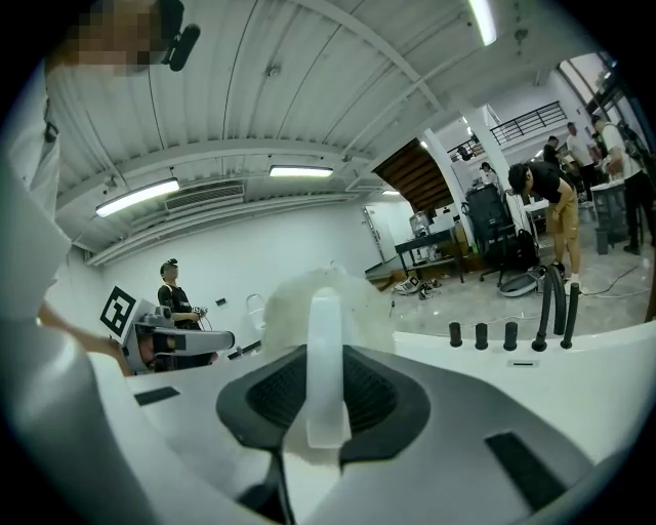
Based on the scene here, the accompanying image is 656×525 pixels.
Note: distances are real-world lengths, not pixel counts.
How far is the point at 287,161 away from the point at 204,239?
6.498ft

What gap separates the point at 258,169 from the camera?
2.135m

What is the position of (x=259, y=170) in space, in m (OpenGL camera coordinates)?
(-1.102, 1.537, -2.178)

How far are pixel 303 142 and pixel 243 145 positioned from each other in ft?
2.896

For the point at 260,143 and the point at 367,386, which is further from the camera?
the point at 260,143

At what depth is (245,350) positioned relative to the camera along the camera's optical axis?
238.7 cm

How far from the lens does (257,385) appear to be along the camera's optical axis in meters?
0.068

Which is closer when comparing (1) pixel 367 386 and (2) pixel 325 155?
(1) pixel 367 386

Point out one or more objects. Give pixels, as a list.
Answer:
- plain white handle (326,350)

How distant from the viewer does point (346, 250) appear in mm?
3992

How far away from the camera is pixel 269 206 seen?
271.6cm

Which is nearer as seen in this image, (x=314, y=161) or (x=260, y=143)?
(x=260, y=143)

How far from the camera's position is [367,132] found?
83.12 inches

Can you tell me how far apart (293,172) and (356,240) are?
8.540 ft

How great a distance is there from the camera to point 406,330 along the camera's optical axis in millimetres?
1535

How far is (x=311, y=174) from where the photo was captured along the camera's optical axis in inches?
92.17

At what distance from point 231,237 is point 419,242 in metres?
3.252

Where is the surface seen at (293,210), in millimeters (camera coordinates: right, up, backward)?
(-776, 1242, -3371)
